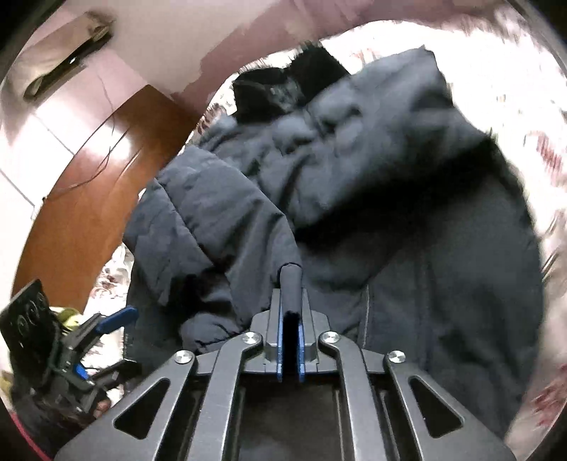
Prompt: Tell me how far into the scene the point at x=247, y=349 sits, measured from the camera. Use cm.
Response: Depth: 7.0 centimetres.

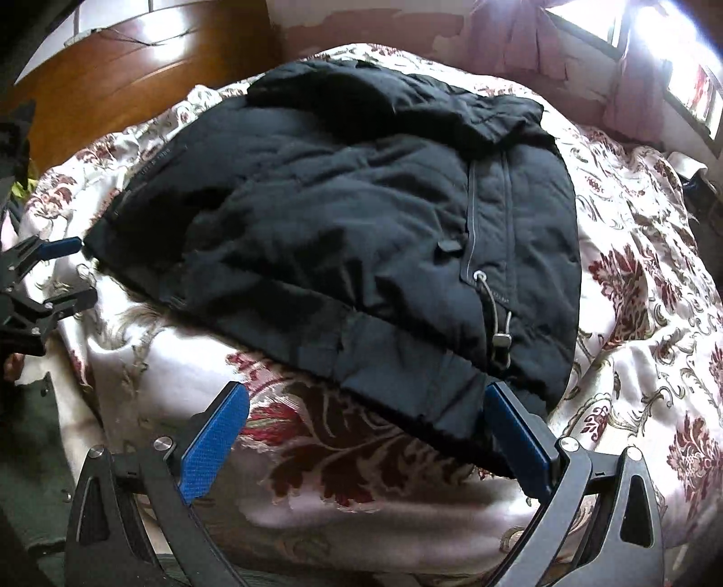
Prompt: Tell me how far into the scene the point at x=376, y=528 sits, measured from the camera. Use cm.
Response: Depth: 10.7 centimetres.

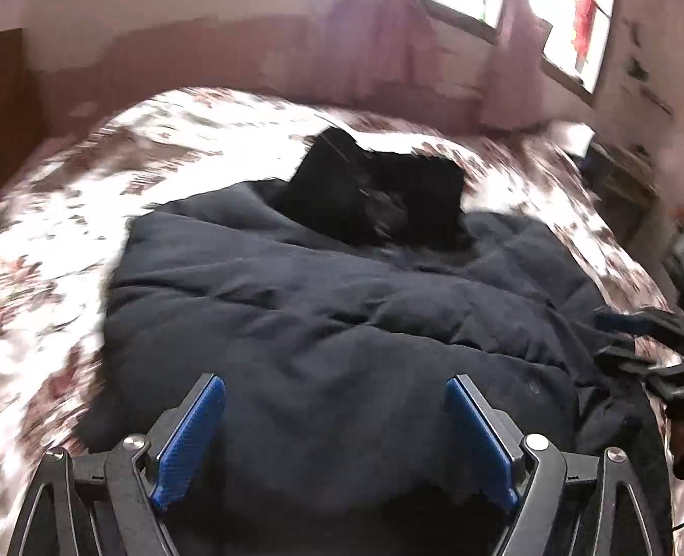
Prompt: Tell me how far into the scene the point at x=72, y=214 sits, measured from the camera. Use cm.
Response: Depth: 37.9 centimetres.

